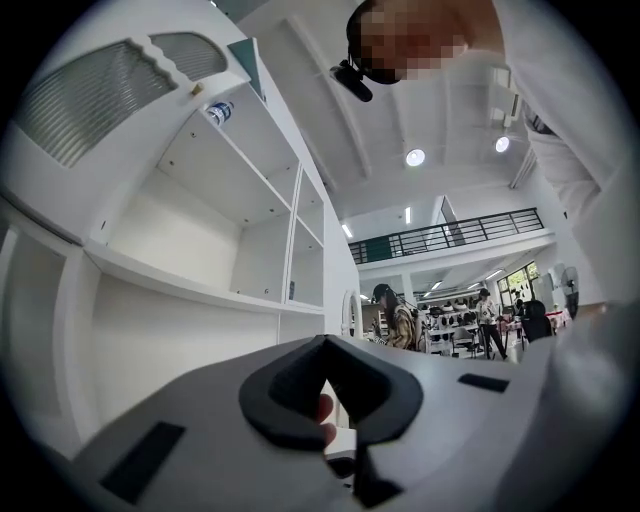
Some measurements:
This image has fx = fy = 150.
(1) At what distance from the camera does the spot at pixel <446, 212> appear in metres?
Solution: 4.43 m
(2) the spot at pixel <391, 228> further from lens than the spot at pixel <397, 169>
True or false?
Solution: true
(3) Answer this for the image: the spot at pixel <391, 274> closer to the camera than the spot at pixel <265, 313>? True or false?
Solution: false
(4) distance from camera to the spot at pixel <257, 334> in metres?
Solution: 0.57 m
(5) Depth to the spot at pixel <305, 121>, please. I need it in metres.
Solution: 3.38 m
